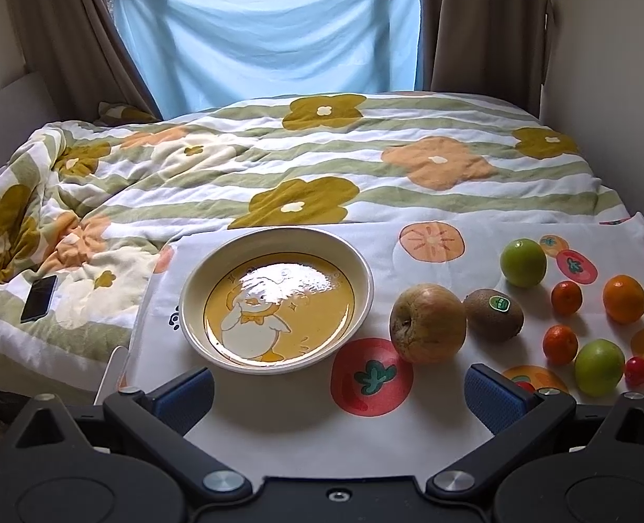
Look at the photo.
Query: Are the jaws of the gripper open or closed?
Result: The jaws of the gripper are open.
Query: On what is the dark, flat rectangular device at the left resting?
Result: The device is resting on the bed covering.
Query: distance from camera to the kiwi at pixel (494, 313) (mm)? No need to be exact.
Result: 339 millimeters.
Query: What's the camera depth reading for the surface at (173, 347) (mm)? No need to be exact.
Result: 381 millimeters.
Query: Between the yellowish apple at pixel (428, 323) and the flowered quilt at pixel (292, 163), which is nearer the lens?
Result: The yellowish apple.
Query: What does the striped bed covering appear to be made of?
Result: The striped bed covering appears to be made of fabric.
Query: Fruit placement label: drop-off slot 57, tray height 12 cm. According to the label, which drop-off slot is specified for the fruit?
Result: Slot 57
